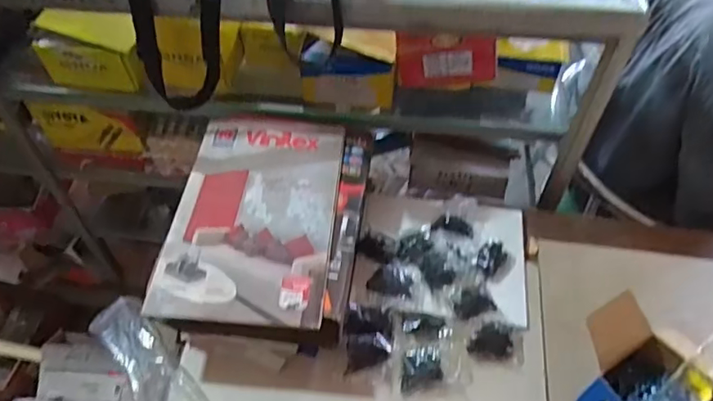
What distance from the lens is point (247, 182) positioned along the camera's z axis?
0.768 meters

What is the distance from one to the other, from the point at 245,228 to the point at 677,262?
0.640 metres

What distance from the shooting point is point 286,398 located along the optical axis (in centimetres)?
67.2

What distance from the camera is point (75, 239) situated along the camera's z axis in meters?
1.320

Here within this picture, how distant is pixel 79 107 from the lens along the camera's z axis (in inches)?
39.79

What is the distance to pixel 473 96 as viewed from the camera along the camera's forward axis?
999 millimetres

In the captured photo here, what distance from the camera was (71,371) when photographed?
4.497ft

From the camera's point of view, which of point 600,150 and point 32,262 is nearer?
point 600,150

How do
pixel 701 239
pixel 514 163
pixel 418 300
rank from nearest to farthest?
pixel 418 300 → pixel 701 239 → pixel 514 163

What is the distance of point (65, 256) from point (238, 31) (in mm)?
753

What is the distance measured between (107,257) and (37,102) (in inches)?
20.13

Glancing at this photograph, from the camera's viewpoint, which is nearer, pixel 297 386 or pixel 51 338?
pixel 297 386

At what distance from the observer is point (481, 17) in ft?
2.369

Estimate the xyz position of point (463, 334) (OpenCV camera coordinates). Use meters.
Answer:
(0.143, 0.179, 0.735)

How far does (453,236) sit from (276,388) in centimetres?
32.8

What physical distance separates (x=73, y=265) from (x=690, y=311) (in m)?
1.276

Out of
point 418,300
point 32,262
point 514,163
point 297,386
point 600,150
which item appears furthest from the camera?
point 32,262

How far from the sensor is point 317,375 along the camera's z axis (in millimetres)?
702

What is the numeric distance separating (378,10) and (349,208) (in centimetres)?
26.1

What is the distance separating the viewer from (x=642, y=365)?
67.5 cm

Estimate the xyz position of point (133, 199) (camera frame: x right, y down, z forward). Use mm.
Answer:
(-573, -3, 1412)

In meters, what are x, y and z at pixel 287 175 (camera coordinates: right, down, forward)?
(-0.098, -0.035, 0.778)
